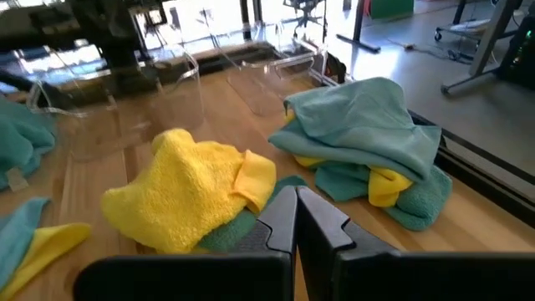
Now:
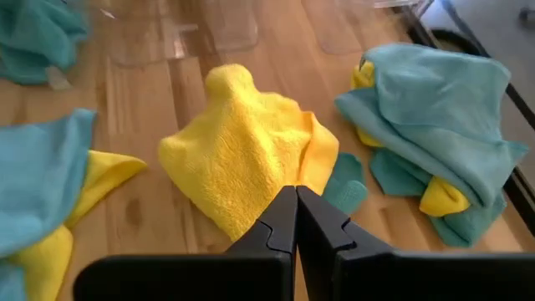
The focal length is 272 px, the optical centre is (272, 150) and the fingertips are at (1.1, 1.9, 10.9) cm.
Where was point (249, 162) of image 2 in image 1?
[182, 180]
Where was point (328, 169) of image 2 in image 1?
[268, 184]
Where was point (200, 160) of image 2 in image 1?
[136, 192]
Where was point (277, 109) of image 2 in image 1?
[212, 149]
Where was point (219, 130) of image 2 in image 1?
[154, 163]
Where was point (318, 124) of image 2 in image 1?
[251, 153]
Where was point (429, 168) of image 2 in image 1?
[360, 160]
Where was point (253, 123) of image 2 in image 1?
[185, 152]
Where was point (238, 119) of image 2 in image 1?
[171, 151]
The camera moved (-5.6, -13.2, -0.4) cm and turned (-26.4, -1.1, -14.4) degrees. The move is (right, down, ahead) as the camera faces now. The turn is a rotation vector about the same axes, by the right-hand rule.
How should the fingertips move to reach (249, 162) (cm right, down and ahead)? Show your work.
In image 1: (182, 180)
Lens distortion: small
Corrected for the turn = (182, 180) rotated by (26.4, 1.1, 14.4) degrees = (193, 27)
Shift in y = 27 - 162 = -135 px
Pixels from centre = 27 - 150 = -123 px
Depth = (focal length * move down - pixels from centre * move ahead) / shift = (272 * (-13.2) - (-123) * (-0.4)) / (-135) = (-3590.4 - 49.2) / (-135) = -3639.6 / (-135) = 27.0 cm
Right of the camera = (x - centre x) * depth / focal length = (249 - 272) * 27.0 / 272 = -2.3 cm
Down from the camera = (y - centre y) * depth / focal length = (162 - 150) * 27.0 / 272 = 1.2 cm
From the fingertips = (right, down, depth) - fingertips = (-2.3, 1.2, 27.0) - (1.1, 1.9, 10.9) = (-3.4, -0.7, 16.1) cm
If I closed now, would that point be between the fingertips? no
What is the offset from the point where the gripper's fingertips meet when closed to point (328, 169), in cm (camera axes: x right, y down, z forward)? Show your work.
In image 1: (268, 184)
Lens distortion: small
Corrected for the turn = (268, 184) rotated by (26.4, 1.1, 14.4) degrees = (281, 55)
Shift in y = 55 - 169 = -114 px
Pixels from centre = 55 - 150 = -95 px
Depth = (focal length * move down - pixels from centre * move ahead) / shift = (272 * (-13.2) - (-95) * (-0.4)) / (-114) = (-3590.4 - 38) / (-114) = -3628.4 / (-114) = 31.8 cm
Right of the camera = (x - centre x) * depth / focal length = (328 - 272) * 31.8 / 272 = 6.5 cm
Down from the camera = (y - centre y) * depth / focal length = (169 - 150) * 31.8 / 272 = 2.2 cm
From the fingertips = (right, down, depth) - fingertips = (6.5, 2.2, 31.8) - (1.1, 1.9, 10.9) = (5.4, 0.3, 20.9) cm
If I closed now, would that point be between the fingertips? no
